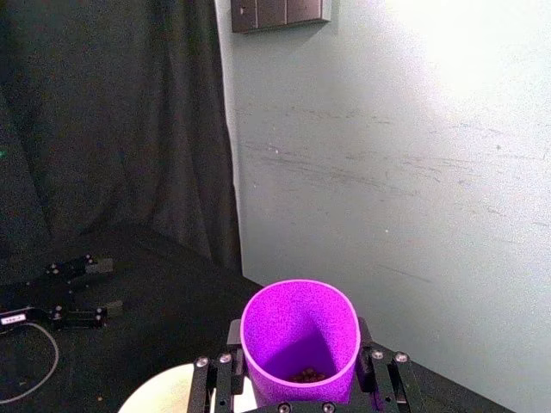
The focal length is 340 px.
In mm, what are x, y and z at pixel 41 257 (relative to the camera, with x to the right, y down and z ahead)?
(-510, 111, 735)

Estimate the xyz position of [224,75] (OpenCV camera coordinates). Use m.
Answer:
(-0.137, -0.359, 0.920)

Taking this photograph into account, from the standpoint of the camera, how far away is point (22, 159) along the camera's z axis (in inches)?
28.68

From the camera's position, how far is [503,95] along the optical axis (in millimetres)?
544

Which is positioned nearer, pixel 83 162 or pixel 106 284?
pixel 106 284

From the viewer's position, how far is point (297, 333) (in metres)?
0.171

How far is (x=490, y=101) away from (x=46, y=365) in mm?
777

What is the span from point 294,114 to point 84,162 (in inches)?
20.35

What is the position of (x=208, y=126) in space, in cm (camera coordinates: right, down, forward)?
(-18.0, -22.1, 92.5)

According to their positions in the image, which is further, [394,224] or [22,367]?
[394,224]

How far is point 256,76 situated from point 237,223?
1.386 feet

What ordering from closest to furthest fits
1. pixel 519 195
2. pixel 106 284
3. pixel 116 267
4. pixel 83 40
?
pixel 519 195, pixel 106 284, pixel 116 267, pixel 83 40

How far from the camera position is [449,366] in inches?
28.95

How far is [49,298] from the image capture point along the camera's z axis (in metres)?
0.396

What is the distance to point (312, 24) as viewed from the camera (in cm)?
73.6

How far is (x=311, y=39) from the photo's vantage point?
29.32 inches

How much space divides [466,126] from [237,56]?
1.953 ft

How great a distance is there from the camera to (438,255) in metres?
0.685

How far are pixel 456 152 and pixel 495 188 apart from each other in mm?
90

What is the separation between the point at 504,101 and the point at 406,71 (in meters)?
0.174

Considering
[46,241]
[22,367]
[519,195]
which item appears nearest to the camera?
[22,367]

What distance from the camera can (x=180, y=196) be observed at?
37.81 inches

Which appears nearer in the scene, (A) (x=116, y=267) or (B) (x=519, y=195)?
(B) (x=519, y=195)
